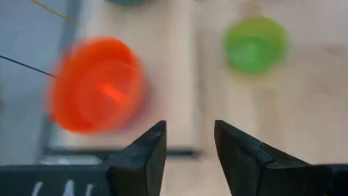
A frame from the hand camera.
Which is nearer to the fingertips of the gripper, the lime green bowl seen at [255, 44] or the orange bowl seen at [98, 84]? The orange bowl.
